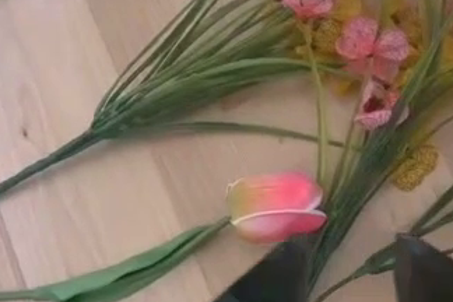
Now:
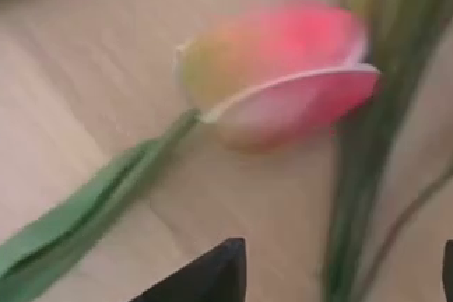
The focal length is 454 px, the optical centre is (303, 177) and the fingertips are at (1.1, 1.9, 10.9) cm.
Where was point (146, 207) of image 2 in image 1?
[194, 260]
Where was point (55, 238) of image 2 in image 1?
[145, 266]
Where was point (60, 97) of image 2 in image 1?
[168, 195]
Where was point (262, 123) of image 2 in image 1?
[259, 230]
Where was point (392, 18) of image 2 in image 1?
[343, 186]
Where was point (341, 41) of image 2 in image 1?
[308, 197]
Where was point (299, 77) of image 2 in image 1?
[283, 212]
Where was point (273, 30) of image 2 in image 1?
[277, 184]
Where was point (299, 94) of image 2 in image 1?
[281, 220]
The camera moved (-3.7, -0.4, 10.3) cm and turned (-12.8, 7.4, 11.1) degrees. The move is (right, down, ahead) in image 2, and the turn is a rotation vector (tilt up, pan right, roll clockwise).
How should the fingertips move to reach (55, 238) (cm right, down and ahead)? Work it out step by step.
Same point in image 1: (145, 266)
Lens distortion: small
Without the rotation = (145, 266) rotated by (12.8, -7.4, -11.1) degrees = (92, 201)
Disparity in x = 92 - 55 = 37 px
Pixels from centre = 92 - 303 = -211 px
Depth = (focal length * move right - pixels from centre * move ahead) / disparity = (454 * (-3.7) - (-211) * 10.3) / 37 = (-1679.8 - (-2173.3)) / 37 = 493.5 / 37 = 13.3 cm
Right of the camera = (x - centre x) * depth / focal length = (55 - 303) * 13.3 / 454 = -7.3 cm
Down from the camera = (y - centre y) * depth / focal length = (238 - 177) * 13.3 / 454 = 1.8 cm
From the fingertips = (right, down, depth) - fingertips = (-7.3, 1.8, 13.3) - (1.1, 1.9, 10.9) = (-8.4, -0.1, 2.4) cm
Between the fingers? no
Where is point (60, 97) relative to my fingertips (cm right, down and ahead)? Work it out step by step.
Same point in image 1: (168, 195)
Lens distortion: small
Without the rotation = (168, 195) rotated by (12.8, -7.4, -11.1) degrees = (96, 125)
Disparity in x = 96 - 60 = 36 px
Pixels from centre = 96 - 303 = -207 px
Depth = (focal length * move right - pixels from centre * move ahead) / disparity = (454 * (-3.7) - (-207) * 10.3) / 36 = (-1679.8 - (-2132.1)) / 36 = 452.3 / 36 = 12.6 cm
Right of the camera = (x - centre x) * depth / focal length = (60 - 303) * 12.6 / 454 = -6.7 cm
Down from the camera = (y - centre y) * depth / focal length = (97 - 177) * 12.6 / 454 = -2.2 cm
From the fingertips = (right, down, depth) - fingertips = (-6.7, -2.2, 12.6) - (1.1, 1.9, 10.9) = (-7.8, -4.1, 1.7) cm
Between the fingers? no
